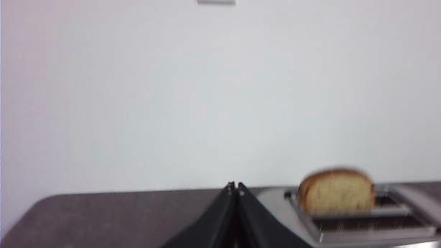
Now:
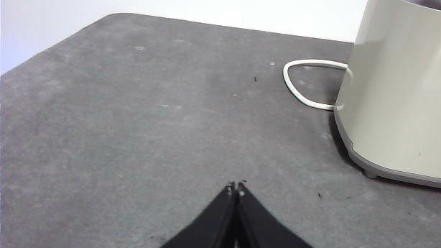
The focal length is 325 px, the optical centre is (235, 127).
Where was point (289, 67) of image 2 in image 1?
hidden
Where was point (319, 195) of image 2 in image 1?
out of view
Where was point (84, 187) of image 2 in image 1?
out of view
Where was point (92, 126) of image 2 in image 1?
out of view
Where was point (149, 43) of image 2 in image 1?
[79, 236]
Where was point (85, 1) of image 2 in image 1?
[12, 193]
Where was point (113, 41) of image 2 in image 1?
[43, 243]
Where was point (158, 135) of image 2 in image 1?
out of view
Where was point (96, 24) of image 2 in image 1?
[24, 221]
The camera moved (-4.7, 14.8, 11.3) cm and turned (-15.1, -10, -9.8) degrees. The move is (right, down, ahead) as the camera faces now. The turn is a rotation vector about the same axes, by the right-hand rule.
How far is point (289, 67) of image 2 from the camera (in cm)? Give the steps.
Same point in image 1: hidden, so can't triangulate
Depth ~ 58.6 cm
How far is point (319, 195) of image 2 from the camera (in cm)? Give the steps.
Same point in image 1: out of view, so can't triangulate
Depth ~ 31.4 cm
